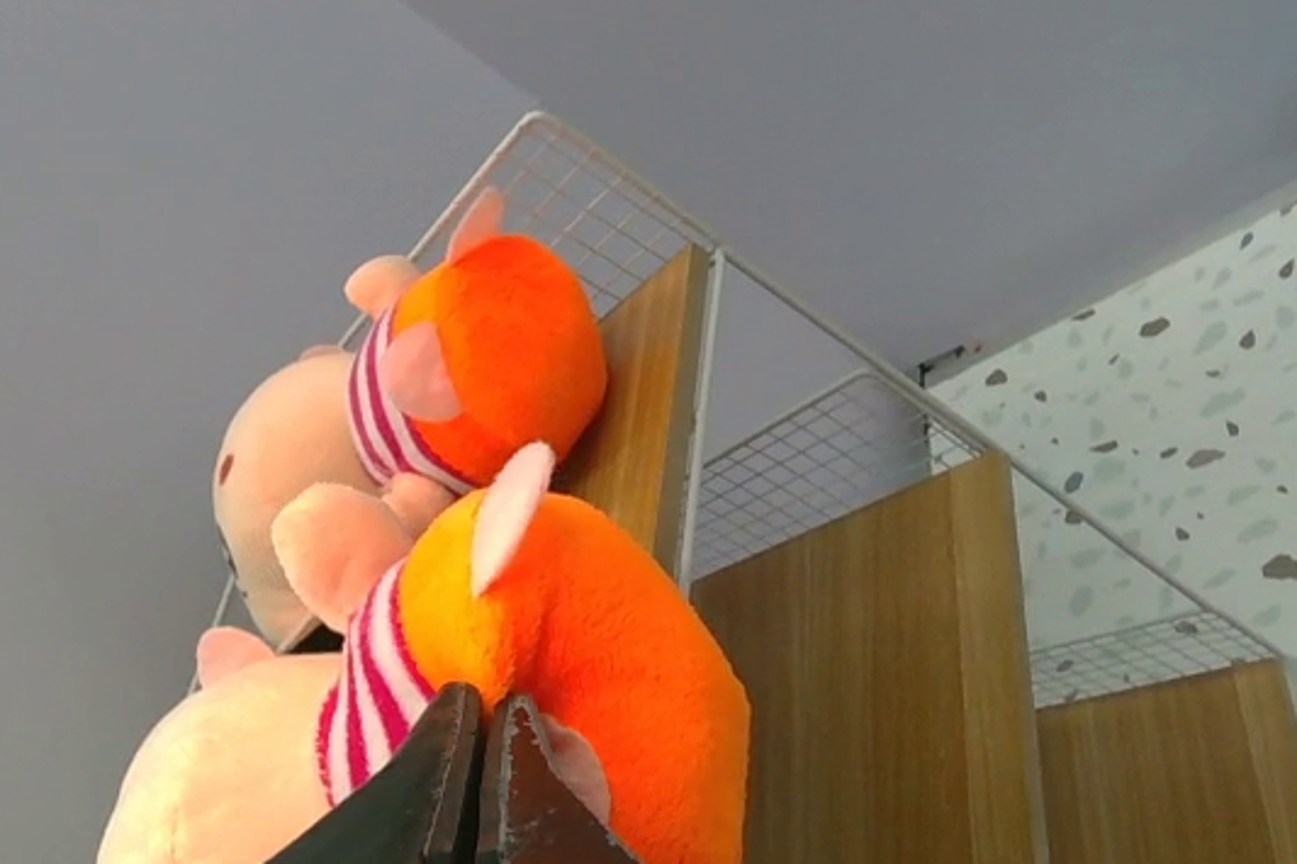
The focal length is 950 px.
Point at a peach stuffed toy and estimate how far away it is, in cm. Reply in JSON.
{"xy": [483, 363], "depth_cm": 27.5}
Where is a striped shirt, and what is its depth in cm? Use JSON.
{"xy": [378, 697], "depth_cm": 16.1}
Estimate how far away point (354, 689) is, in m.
0.170
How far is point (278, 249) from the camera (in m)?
0.521
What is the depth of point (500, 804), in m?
0.092
